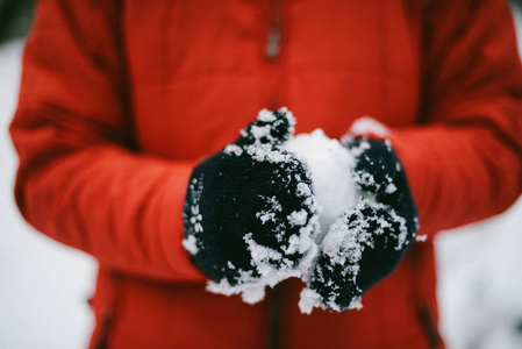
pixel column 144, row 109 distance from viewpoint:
46.2 centimetres
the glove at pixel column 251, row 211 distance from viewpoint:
31.5 centimetres
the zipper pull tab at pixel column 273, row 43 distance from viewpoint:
43.2 centimetres
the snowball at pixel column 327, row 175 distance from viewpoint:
35.0 centimetres
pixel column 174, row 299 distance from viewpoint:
45.9 centimetres
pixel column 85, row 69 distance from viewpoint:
44.3 centimetres
